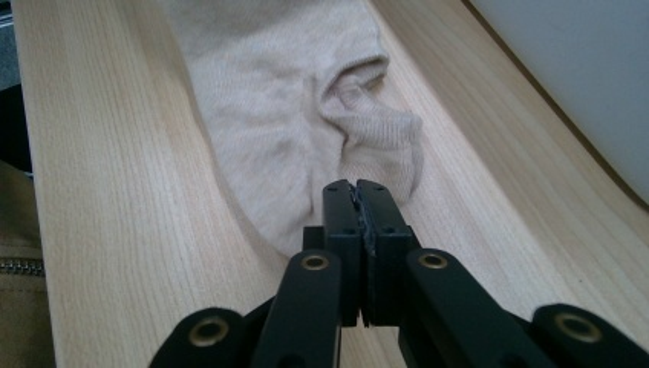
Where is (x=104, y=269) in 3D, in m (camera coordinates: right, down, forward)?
(-0.082, 0.032, 0.124)

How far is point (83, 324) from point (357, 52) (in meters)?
0.15

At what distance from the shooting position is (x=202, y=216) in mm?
131

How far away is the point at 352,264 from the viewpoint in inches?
2.69

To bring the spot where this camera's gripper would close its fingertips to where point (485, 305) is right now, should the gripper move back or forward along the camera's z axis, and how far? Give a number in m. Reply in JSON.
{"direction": "back", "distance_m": 0.061}

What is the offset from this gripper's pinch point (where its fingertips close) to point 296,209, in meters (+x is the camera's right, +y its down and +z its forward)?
(-0.019, 0.002, 0.006)

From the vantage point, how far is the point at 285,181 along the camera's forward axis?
0.12 meters

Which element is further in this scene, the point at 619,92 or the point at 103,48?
the point at 103,48

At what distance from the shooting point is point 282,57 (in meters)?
0.15

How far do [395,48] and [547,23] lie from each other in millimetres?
63

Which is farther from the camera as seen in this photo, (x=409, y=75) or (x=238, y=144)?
(x=409, y=75)

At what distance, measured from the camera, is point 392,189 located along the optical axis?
126mm

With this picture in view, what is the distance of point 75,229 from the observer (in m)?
0.13

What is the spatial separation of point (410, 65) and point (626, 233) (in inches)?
4.46

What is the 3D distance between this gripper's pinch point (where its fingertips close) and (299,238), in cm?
2.2

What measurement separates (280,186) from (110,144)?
0.08 m

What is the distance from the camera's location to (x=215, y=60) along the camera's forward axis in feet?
0.51

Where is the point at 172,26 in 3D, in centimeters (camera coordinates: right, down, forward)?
(-7.5, -7.7, 16.3)

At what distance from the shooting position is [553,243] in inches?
5.07

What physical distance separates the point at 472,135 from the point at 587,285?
7.2 centimetres

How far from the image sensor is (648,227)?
13.1 cm

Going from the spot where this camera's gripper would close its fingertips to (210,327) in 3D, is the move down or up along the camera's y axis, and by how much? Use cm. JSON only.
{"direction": "down", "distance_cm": 1.7}

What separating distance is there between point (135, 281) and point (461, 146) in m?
0.14

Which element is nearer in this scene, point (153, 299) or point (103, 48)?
point (153, 299)

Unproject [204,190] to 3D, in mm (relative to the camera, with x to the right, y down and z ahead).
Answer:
(-49, 3, 135)
